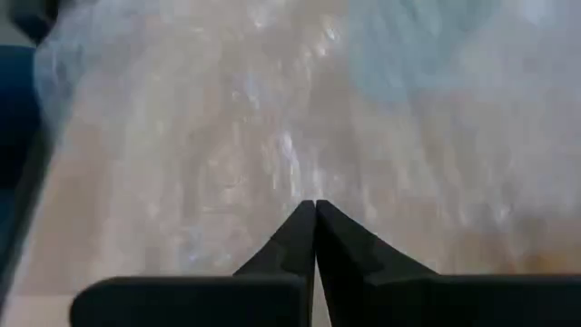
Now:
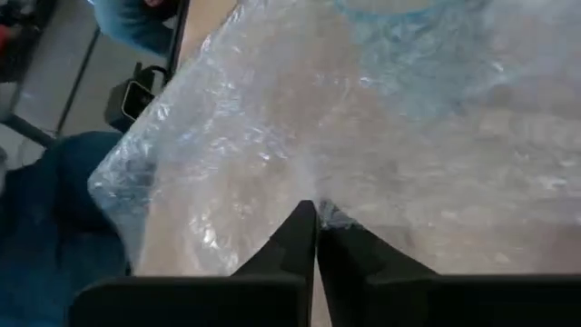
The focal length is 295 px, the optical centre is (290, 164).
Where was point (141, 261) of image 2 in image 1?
[37, 203]
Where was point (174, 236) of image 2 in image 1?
[92, 177]
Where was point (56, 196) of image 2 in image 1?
out of view
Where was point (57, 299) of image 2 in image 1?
out of view
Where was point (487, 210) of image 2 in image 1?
[432, 184]
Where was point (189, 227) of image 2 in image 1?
[114, 168]
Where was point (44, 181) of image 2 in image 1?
out of view
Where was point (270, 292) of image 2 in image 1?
on the gripper
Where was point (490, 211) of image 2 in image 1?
[434, 185]
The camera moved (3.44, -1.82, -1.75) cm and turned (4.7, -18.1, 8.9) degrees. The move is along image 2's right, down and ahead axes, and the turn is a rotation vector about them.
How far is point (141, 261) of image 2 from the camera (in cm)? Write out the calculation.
Match in image 1: (37, 203)
Lens distortion: small
Without the rotation = (37, 203) rotated by (-4.7, 18.1, -8.9) degrees = (173, 245)
Shift in x = 173 - 141 = 32 px
Pixels from centre = 173 - 290 = -117 px
Depth = (focal length × move right - pixels from centre × move ahead) / shift = (295 × 3.44 - (-117) × (-1.75)) / 32 = (1014.8 - 204.75) / 32 = 810.05 / 32 = 25.3 cm
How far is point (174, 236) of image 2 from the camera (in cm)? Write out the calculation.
Match in image 1: (92, 177)
Lens distortion: small
Without the rotation = (92, 177) rotated by (-4.7, 18.1, -8.9) degrees = (211, 218)
Shift in x = 211 - 174 = 37 px
Pixels from centre = 211 - 290 = -79 px
Depth = (focal length × move right - pixels from centre × move ahead) / shift = (295 × 3.44 - (-79) × (-1.75)) / 37 = (1014.8 - 138.25) / 37 = 876.55 / 37 = 23.7 cm
